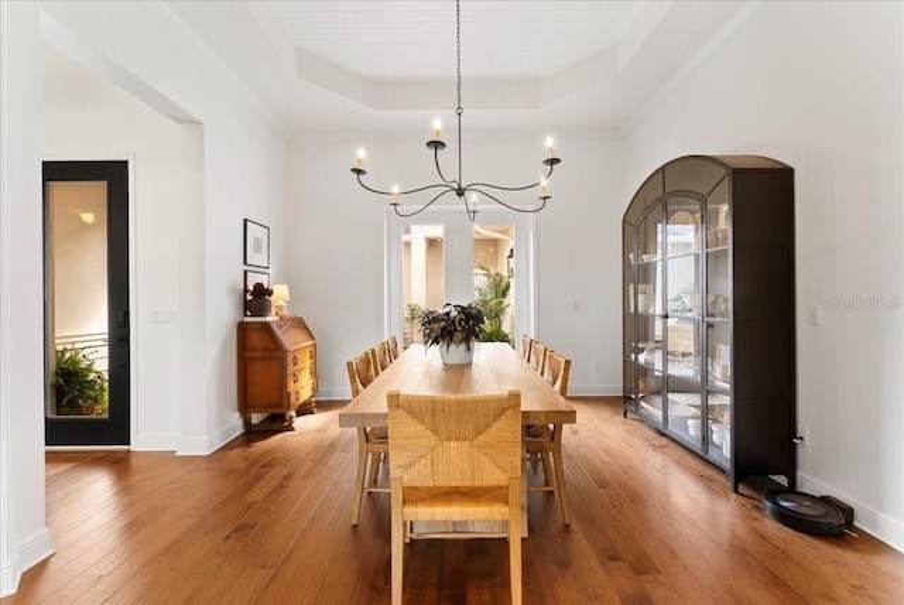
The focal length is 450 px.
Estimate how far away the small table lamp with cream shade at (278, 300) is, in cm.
435.5
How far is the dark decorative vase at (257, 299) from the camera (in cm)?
399.4
